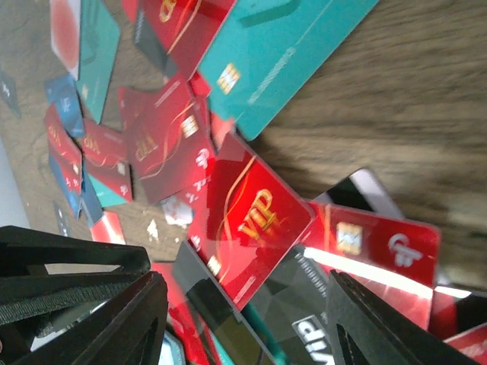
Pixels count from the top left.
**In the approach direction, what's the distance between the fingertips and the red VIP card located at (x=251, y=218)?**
~44 millimetres.

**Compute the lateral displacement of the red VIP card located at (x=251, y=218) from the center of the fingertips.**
Right 2 millimetres.

